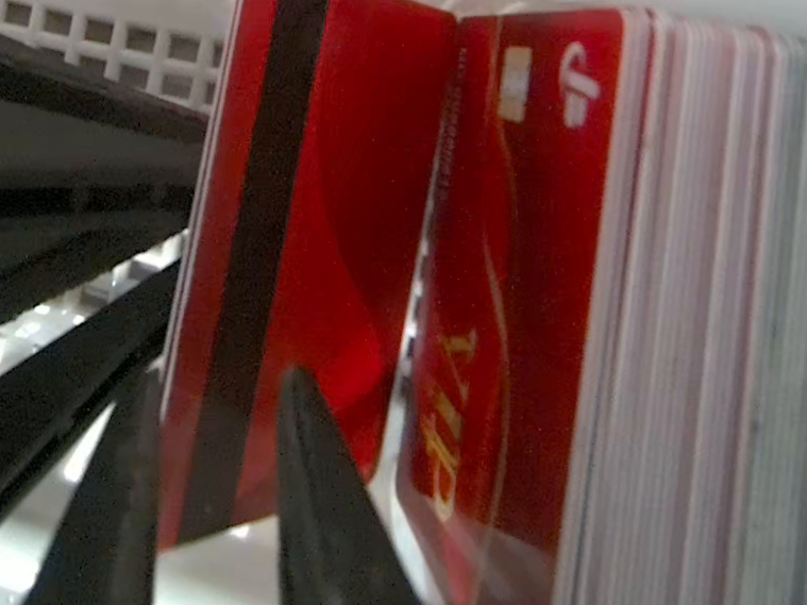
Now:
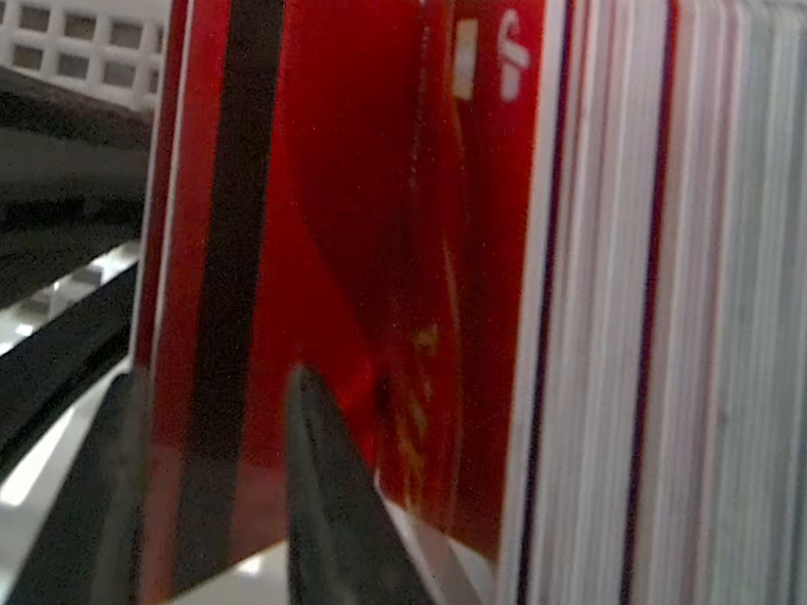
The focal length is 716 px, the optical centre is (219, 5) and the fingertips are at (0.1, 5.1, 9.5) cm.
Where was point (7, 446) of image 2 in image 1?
[81, 409]
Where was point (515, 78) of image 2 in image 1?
[581, 107]
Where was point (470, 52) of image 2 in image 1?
[522, 78]
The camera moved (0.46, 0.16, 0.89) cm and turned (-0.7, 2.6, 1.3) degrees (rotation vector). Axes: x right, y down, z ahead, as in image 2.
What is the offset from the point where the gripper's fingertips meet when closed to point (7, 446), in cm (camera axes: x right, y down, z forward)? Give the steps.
Match in image 1: (81, 409)
Lens distortion: small
Without the rotation = (81, 409) rotated by (0.7, -2.6, -1.3) degrees = (57, 405)
Disparity in x = 57 - 7 = 50 px
Pixels from centre = 57 - 219 = -162 px
Depth = (focal length * move right - pixels from centre * move ahead) / disparity = (716 * 0.46 - (-162) * 0.89) / 50 = (329.36 - (-144.18)) / 50 = 473.54 / 50 = 9.5 cm
Right of the camera ≈ -2.8 cm
Down from the camera ≈ 5.4 cm
Offset = (right, down, depth) - fingertips = (-2.8, 5.4, 9.5) - (0.1, 5.1, 9.5) = (-2.9, 0.3, 0.0) cm
Between the fingers? maybe
